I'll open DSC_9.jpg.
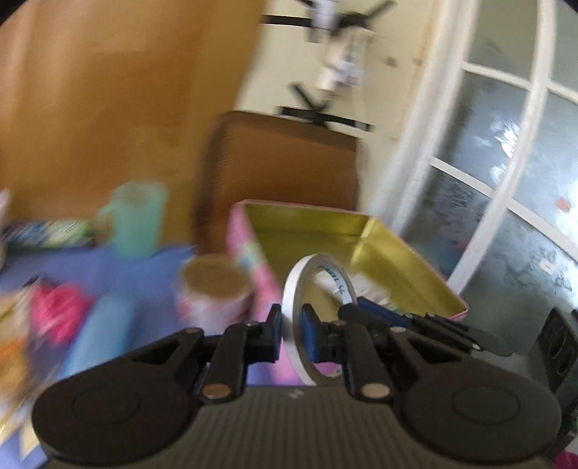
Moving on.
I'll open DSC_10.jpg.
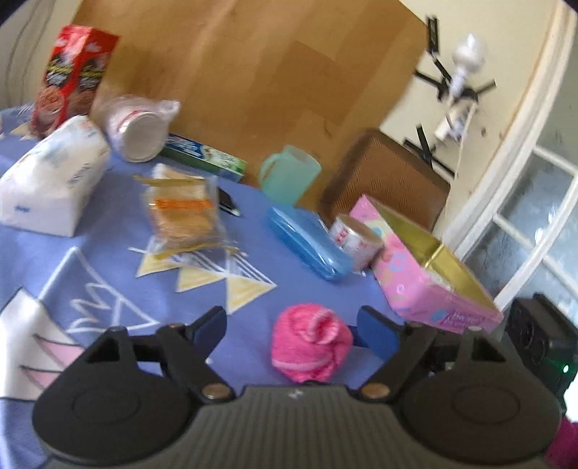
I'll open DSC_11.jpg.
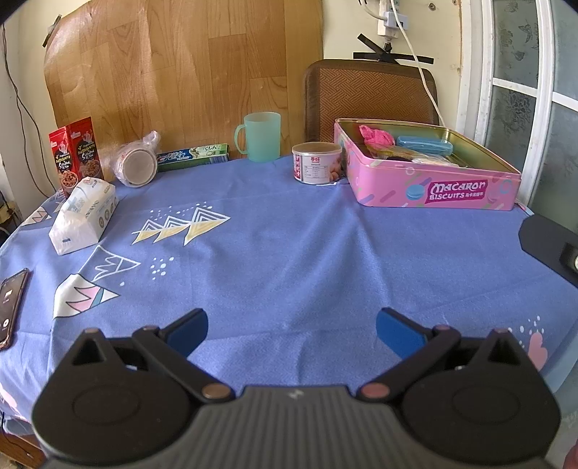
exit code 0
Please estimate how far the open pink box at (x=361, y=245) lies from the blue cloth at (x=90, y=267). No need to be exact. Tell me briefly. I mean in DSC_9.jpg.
Estimated: 0.51 m.
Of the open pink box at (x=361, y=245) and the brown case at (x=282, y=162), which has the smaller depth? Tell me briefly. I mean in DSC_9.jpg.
The brown case.
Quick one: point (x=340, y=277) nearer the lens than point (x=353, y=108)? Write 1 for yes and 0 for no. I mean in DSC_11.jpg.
1
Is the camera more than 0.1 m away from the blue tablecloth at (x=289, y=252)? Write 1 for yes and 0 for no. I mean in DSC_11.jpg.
1
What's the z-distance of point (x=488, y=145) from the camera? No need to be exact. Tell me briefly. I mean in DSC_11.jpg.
It's about 0.57 m away.
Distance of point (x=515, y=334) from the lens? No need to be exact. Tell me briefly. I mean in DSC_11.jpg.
0.19 m from the camera.
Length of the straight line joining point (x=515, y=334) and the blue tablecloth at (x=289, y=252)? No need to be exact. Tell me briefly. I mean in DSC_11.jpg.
Close to 0.25 m.
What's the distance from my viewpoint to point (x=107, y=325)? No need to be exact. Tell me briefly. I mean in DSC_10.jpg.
0.13 m or so.
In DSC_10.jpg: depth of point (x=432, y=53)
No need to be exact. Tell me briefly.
Around 0.45 m.
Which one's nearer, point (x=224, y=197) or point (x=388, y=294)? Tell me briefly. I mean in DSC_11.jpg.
Point (x=388, y=294) sits closer.
